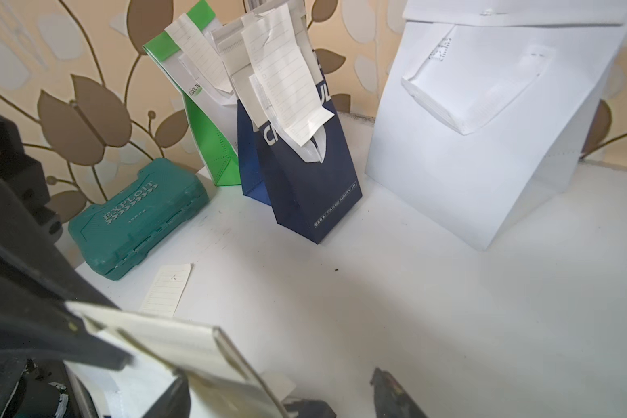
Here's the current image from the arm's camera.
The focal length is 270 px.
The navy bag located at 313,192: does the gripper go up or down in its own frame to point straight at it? It's down.
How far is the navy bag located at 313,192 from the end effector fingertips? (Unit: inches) Estimated at 12.9 inches.
